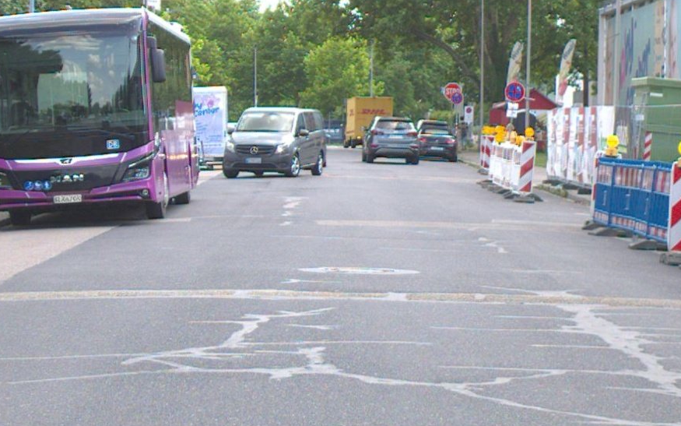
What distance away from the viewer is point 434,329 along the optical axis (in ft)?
62.3

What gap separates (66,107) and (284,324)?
22820 millimetres

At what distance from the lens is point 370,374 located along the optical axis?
1583 cm

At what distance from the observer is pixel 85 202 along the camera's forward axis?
40.0 m

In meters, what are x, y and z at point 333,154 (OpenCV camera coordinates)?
(-0.19, -1.53, 70.80)

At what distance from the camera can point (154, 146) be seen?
1540 inches

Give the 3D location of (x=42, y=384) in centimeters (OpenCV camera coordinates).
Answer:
(-169, 96, 1511)

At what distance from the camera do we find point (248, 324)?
19260mm

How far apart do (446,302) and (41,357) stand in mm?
5510

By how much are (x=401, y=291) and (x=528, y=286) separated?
66.0 inches

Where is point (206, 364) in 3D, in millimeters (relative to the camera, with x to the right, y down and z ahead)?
(-814, 911, 16208)

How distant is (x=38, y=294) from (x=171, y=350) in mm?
5514

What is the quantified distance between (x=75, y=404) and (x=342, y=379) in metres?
1.96

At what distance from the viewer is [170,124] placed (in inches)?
1540

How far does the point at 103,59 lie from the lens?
40.6 m

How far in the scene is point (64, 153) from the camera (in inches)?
1535

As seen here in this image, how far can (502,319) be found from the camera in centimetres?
1986

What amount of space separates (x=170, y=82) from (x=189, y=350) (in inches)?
876
